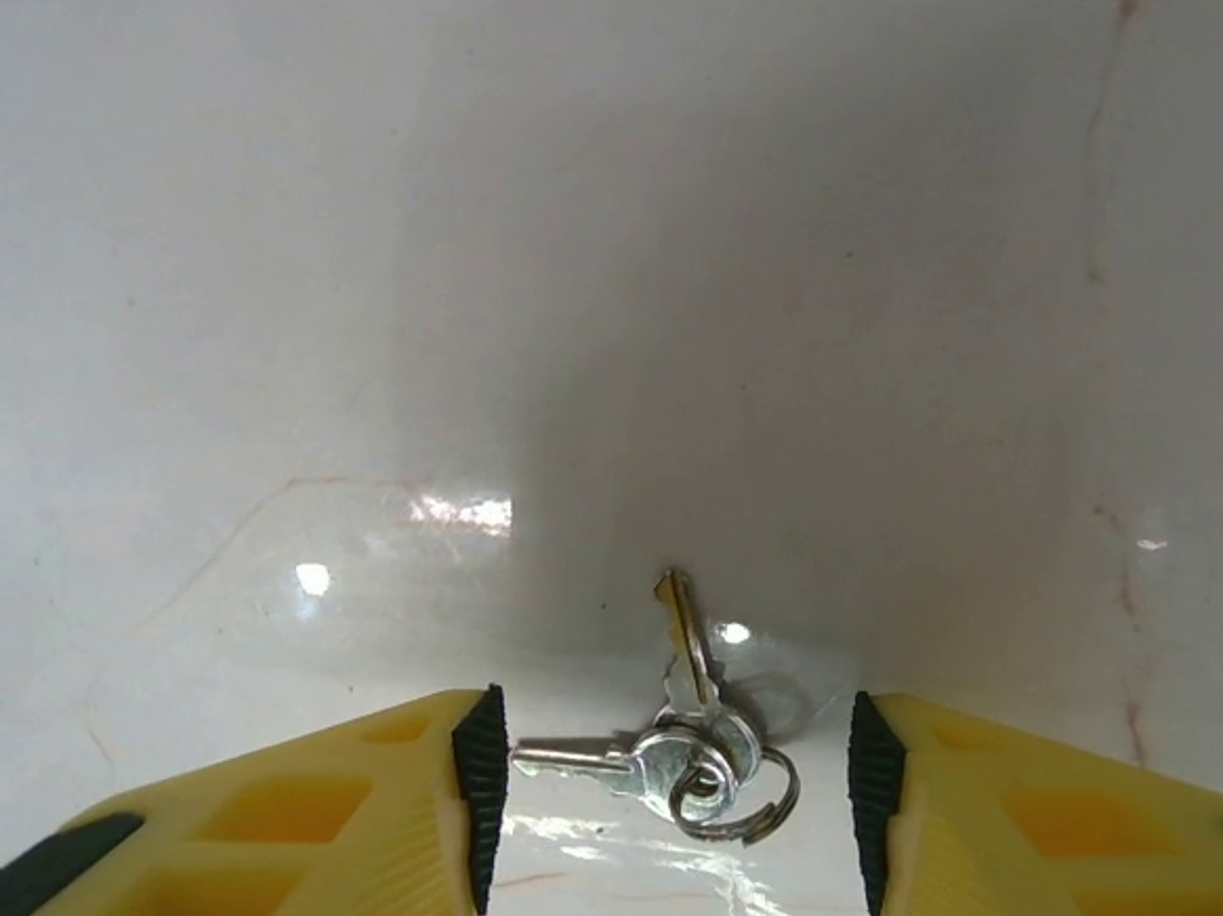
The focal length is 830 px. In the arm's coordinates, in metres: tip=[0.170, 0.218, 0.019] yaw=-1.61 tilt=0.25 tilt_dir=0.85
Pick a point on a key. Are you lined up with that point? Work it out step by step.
Key: at (683, 744)
Going straight down, the gripper lands at: (692, 696)
Gap right in the picture ~ -0.001 m
Gap up in the picture ~ -0.007 m
Picture right, in the arm's axes = (cos(yaw), sin(yaw)) = (cos(-1.61), sin(-1.61)) = (-0.039, -0.999)
Picture up, in the arm's axes = (-sin(yaw), cos(yaw)) = (0.999, -0.039)
Move = gap right * picture right + gap up * picture up = -0.001 * (-0.039, -0.999) + (-0.007) * (0.999, -0.039) = (-0.007, 0.001) m
Goal = tip + move = (0.170, 0.218) + (-0.007, 0.001) = (0.163, 0.219) m
Distance to move = sqrt((-0.007)**2 + 0.001**2) = 0.007 m
Lined up (within 0.02 m)? 0.007 < 0.02, so yes
